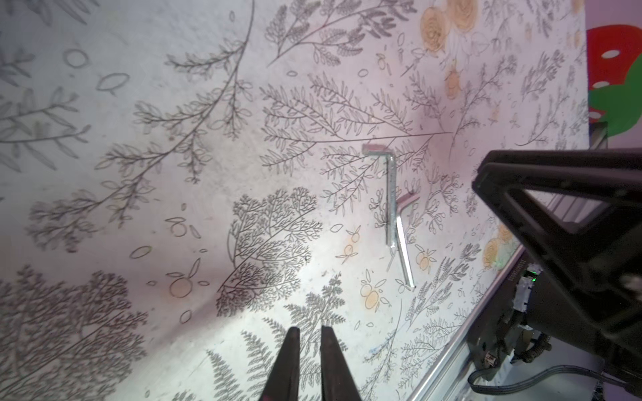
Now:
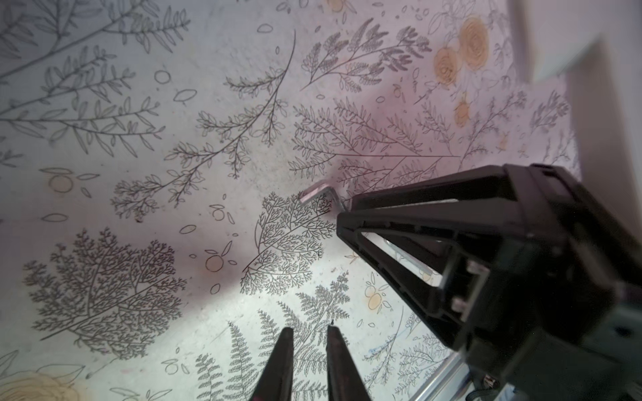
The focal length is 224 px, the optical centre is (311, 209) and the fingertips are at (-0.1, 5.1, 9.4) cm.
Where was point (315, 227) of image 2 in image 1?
[299, 229]
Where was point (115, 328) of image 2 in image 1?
[59, 384]
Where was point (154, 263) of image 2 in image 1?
[101, 299]
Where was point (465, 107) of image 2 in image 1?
[455, 77]
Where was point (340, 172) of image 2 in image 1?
[323, 163]
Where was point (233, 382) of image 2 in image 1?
out of view
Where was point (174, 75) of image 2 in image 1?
[93, 54]
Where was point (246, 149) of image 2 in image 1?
[205, 146]
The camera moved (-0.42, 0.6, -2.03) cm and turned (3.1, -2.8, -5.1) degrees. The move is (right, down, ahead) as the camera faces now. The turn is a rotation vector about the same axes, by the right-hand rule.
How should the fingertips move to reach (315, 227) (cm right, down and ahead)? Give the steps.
Match in image 1: (299, 229)
Lens distortion: small
With the camera's turn undone = (299, 229) rotated by (-3.1, 2.8, 5.1) degrees = (308, 241)
Shift in y = 241 - 227 = 14 px
Pixels from centre = 241 - 209 = 32 px
Depth = (focal length · move down - pixels from centre · move ahead) / shift = (224 · 0.6 - 32 · (-2.03)) / 14 = (134.4 - (-64.96)) / 14 = 199.36 / 14 = 14.2 cm
Right of the camera = (x - centre x) · depth / focal length = (315 - 311) · 14.2 / 224 = 0.3 cm
Down from the camera = (y - centre y) · depth / focal length = (227 - 209) · 14.2 / 224 = 1.1 cm
From the fingertips = (right, down, depth) - fingertips = (0.3, 1.1, 14.2) - (-0.1, 5.1, 9.4) = (0.4, -4.0, 4.8) cm
Between the fingers? no
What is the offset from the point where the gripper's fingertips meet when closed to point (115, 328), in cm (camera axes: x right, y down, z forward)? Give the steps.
Match in image 1: (59, 384)
Lens distortion: small
With the camera's turn undone = (59, 384) rotated by (-3.1, 2.8, 5.1) degrees = (59, 371)
Shift in x = 59 - 115 = -56 px
Pixels from centre = 59 - 311 = -252 px
Depth = (focal length · move right - pixels from centre · move ahead) / shift = (224 · (-0.42) - (-252) · (-2.03)) / (-56) = (-94.08 - 511.56) / (-56) = -605.64 / (-56) = 10.8 cm
Right of the camera ≈ -9.5 cm
Down from the camera ≈ 5.4 cm
From the fingertips = (right, down, depth) - fingertips = (-9.5, 5.4, 10.8) - (-0.1, 5.1, 9.4) = (-9.4, 0.3, 1.4) cm
Between the fingers? no
